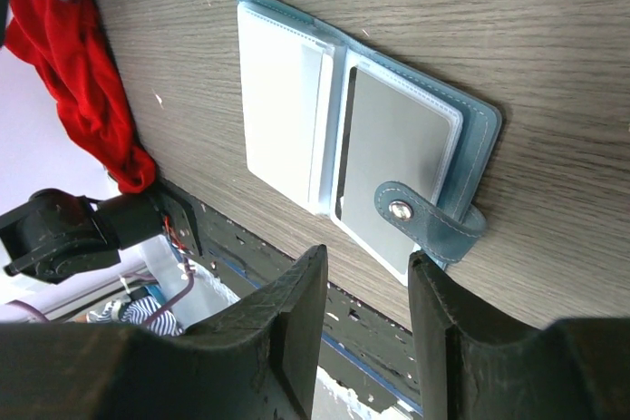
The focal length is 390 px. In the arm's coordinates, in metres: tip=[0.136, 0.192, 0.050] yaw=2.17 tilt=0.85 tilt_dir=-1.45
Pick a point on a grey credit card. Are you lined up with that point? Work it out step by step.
Grey credit card: at (399, 133)
Spot straight below the gripper: (432, 215)
Offset right in the image ~ -0.012 m
Offset up in the image ~ 0.037 m
Image right, in the arm's axes = (cos(yaw), sin(yaw)) = (cos(2.17), sin(2.17)) = (-0.564, 0.826)
Image up, in the arm's axes = (-sin(yaw), cos(yaw)) = (-0.826, -0.564)
Move = offset right * image right + offset up * image up = -0.012 * (-0.564, 0.826) + 0.037 * (-0.826, -0.564) = (-0.024, -0.031) m
Target = tip + move = (0.136, 0.192) + (-0.024, -0.031) = (0.112, 0.161) m
Length of the move = sqrt((-0.024)**2 + (-0.031)**2) = 0.039 m
Lined up (within 0.02 m)? 0.039 >= 0.02, so no
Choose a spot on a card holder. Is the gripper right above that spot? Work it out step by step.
Card holder: at (369, 139)
Spot straight below the gripper: (432, 215)
Offset right in the image ~ -0.029 m
Offset up in the image ~ 0.031 m
Image right, in the arm's axes = (cos(yaw), sin(yaw)) = (cos(2.17), sin(2.17)) = (-0.564, 0.826)
Image up, in the arm's axes = (-sin(yaw), cos(yaw)) = (-0.826, -0.564)
Move = offset right * image right + offset up * image up = -0.029 * (-0.564, 0.826) + 0.031 * (-0.826, -0.564) = (-0.009, -0.041) m
Target = tip + move = (0.136, 0.192) + (-0.009, -0.041) = (0.127, 0.151) m
Length of the move = sqrt((-0.009)**2 + (-0.041)**2) = 0.042 m
Lined up (within 0.02 m)? 0.042 >= 0.02, so no
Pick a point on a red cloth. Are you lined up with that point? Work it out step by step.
Red cloth: at (54, 34)
Spot straight below the gripper: (432, 215)
Offset right in the image ~ -0.418 m
Offset up in the image ~ 0.049 m
Image right, in the arm's axes = (cos(yaw), sin(yaw)) = (cos(2.17), sin(2.17)) = (-0.564, 0.826)
Image up, in the arm's axes = (-sin(yaw), cos(yaw)) = (-0.826, -0.564)
Move = offset right * image right + offset up * image up = -0.418 * (-0.564, 0.826) + 0.049 * (-0.826, -0.564) = (0.195, -0.373) m
Target = tip + move = (0.136, 0.192) + (0.195, -0.373) = (0.331, -0.181) m
Length of the move = sqrt(0.195**2 + (-0.373)**2) = 0.421 m
Lined up (within 0.02 m)? 0.421 >= 0.02, so no
